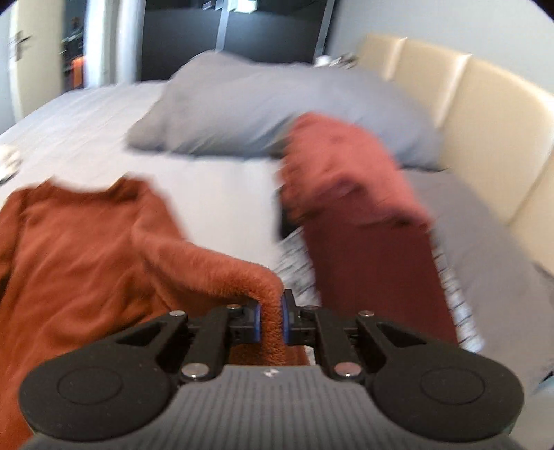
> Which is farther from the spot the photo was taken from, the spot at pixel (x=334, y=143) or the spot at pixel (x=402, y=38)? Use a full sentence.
Comparing how far the spot at pixel (x=334, y=143) and the spot at pixel (x=402, y=38) are from the camera, the farther is the spot at pixel (x=402, y=38).
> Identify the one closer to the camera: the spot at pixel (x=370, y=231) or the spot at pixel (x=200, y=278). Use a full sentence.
Checking the spot at pixel (x=370, y=231) against the spot at pixel (x=200, y=278), the one with less depth is the spot at pixel (x=200, y=278).
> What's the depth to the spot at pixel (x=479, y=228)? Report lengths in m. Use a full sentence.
The range from the camera to the spot at pixel (x=479, y=228) is 0.430 m.
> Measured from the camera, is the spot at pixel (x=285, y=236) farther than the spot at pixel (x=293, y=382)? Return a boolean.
true
